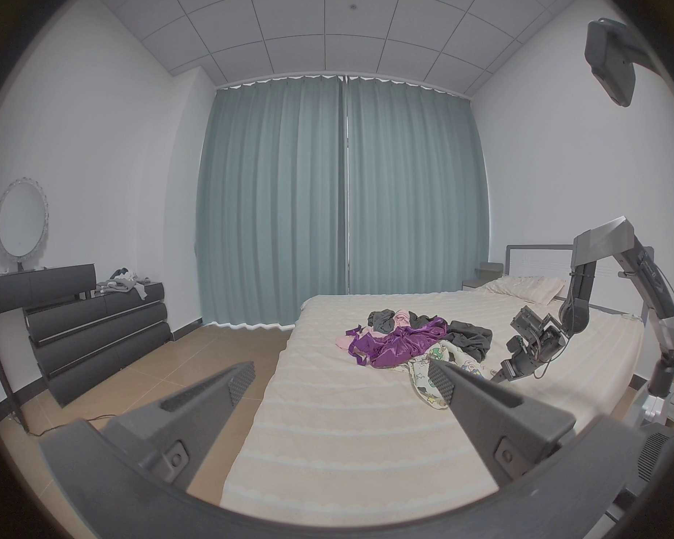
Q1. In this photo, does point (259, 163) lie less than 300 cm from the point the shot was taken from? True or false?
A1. true

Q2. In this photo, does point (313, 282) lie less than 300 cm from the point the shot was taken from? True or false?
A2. true

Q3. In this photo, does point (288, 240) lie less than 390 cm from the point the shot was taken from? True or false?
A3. true

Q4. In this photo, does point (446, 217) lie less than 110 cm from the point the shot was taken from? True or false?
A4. false

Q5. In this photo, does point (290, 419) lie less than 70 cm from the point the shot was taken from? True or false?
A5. true

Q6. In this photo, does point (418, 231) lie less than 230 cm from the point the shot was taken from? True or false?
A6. true

